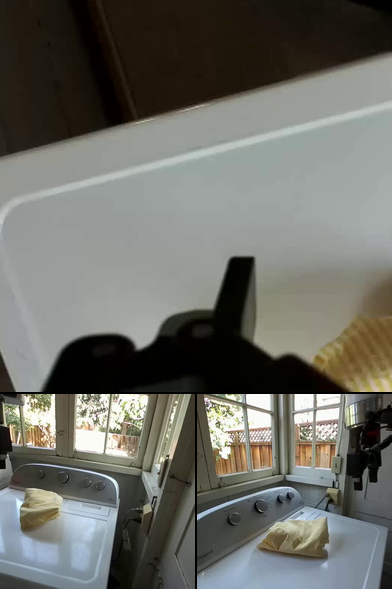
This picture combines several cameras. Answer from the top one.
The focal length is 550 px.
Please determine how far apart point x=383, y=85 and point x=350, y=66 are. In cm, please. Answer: Close to 3.1 centimetres.
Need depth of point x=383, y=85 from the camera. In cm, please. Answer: Maybe 41.9 centimetres.
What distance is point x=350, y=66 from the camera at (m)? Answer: 0.429 metres, roughly.
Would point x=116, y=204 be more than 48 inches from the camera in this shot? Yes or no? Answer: no
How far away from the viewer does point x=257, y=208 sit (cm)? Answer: 46.4 centimetres, roughly.
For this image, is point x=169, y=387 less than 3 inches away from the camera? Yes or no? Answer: no
